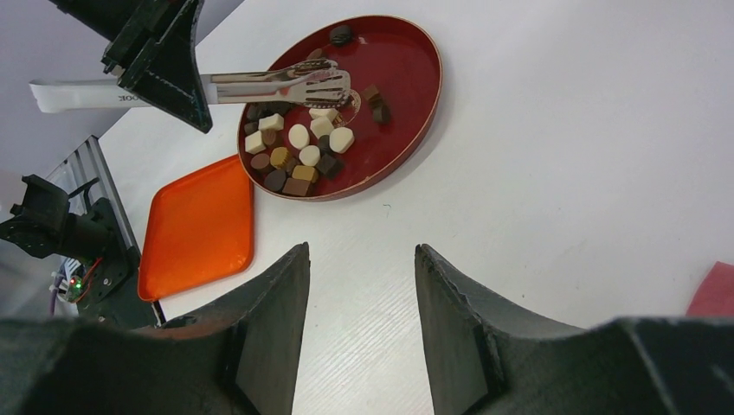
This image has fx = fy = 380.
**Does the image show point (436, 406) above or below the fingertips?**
below

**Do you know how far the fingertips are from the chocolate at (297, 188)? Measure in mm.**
328 millimeters

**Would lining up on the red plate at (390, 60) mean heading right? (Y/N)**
Y

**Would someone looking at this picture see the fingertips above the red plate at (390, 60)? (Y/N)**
N

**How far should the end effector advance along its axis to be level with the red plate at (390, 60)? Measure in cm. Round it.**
41 centimeters

